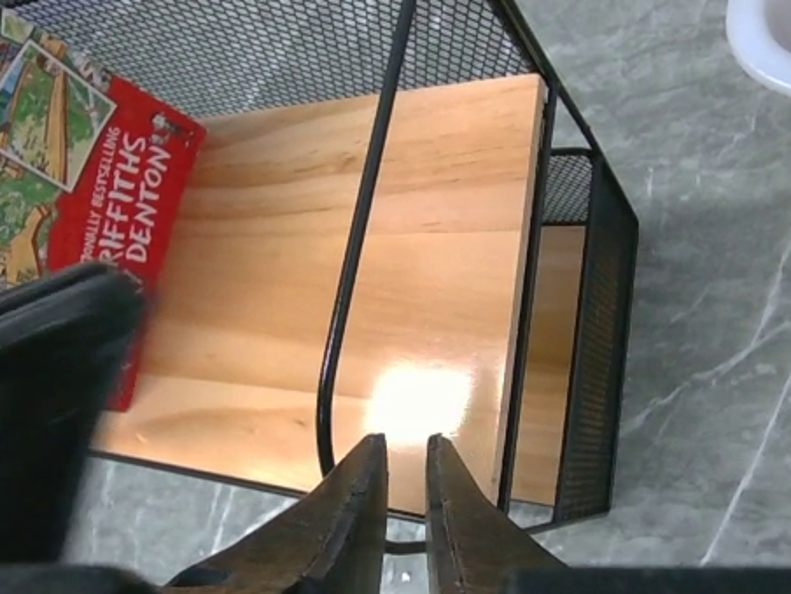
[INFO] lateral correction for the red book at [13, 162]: Left 14.0cm
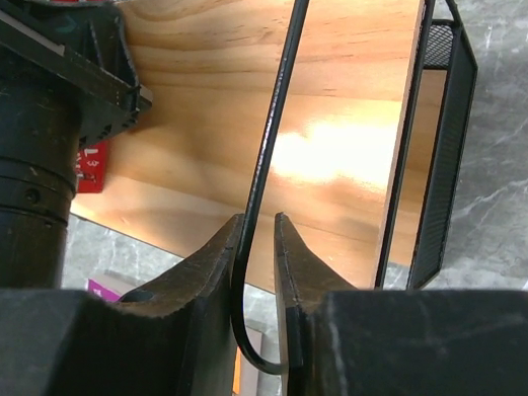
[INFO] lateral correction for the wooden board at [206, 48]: Left 3.3cm
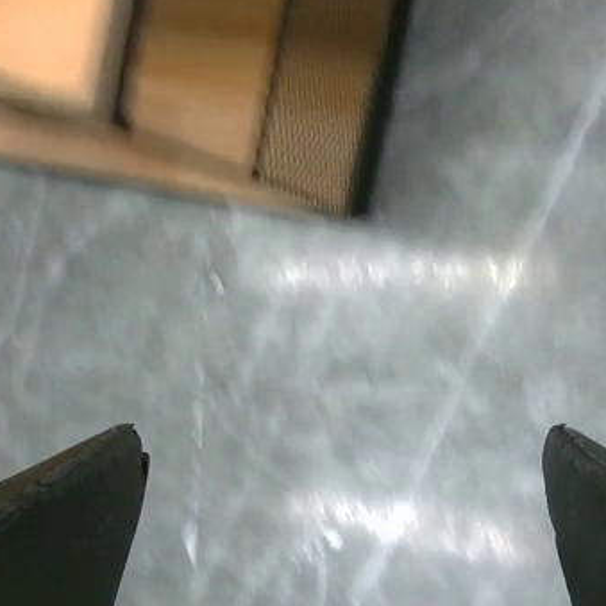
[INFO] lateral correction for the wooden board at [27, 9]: Left 8.8cm
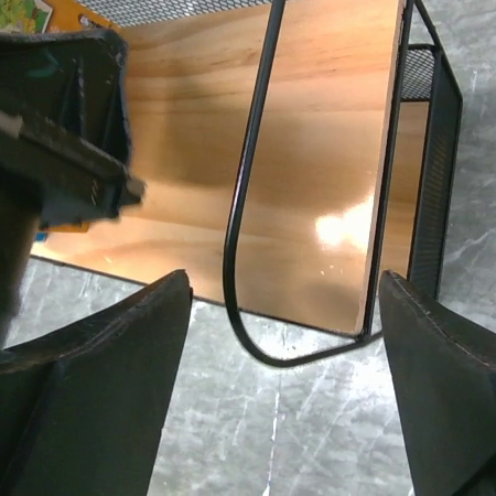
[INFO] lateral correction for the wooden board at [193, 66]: Left 5.2cm
